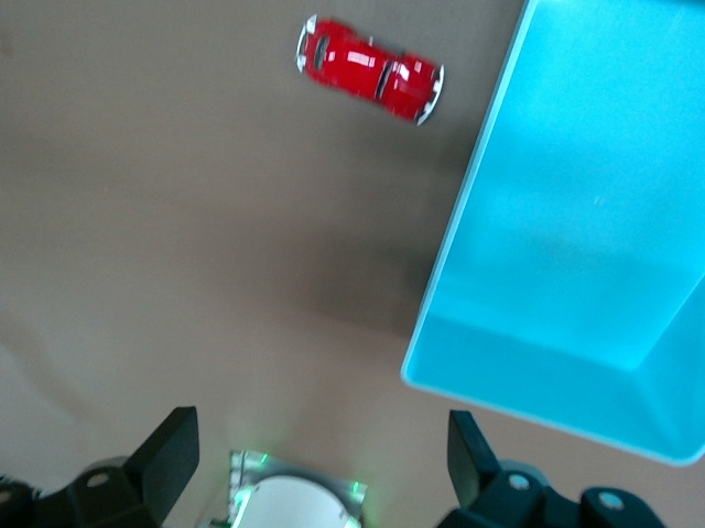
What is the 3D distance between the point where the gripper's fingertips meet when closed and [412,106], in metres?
0.25

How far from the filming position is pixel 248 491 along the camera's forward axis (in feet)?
1.96

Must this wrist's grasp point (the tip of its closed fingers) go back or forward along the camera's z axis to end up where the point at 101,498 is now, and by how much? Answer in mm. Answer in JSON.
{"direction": "back", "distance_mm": 65}

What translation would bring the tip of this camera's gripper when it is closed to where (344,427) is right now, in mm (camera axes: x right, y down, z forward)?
(-3, 142, 365)

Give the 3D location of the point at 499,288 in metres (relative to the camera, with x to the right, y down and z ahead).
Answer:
(0.136, 0.022, 0.402)

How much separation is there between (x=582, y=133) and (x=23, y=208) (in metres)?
0.57

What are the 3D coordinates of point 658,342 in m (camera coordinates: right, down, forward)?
(0.276, 0.070, 0.385)

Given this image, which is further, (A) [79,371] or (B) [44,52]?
(A) [79,371]

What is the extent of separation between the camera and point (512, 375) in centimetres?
37.1

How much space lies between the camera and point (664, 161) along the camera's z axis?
1.076 feet

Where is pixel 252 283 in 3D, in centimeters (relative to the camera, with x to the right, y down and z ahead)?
(-11.0, 1.9, 45.6)

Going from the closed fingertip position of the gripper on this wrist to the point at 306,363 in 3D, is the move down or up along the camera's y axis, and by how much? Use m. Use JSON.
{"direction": "down", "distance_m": 0.054}

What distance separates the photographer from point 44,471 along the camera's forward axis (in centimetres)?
71.9

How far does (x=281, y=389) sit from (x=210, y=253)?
7.49 inches

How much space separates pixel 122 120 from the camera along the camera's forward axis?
0.40 meters

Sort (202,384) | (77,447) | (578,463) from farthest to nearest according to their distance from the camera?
(77,447), (202,384), (578,463)

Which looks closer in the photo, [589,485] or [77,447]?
[589,485]

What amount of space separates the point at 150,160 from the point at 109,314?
0.22 metres

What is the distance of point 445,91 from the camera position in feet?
1.11

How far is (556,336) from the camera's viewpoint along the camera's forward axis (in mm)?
411

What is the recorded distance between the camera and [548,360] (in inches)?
15.68

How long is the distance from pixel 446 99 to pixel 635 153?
153 mm

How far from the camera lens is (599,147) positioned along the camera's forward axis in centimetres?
33.3

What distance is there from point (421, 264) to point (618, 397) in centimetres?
20.9

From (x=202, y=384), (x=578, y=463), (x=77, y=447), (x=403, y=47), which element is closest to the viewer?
(x=403, y=47)

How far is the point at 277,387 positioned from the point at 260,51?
369mm

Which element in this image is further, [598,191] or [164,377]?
[164,377]
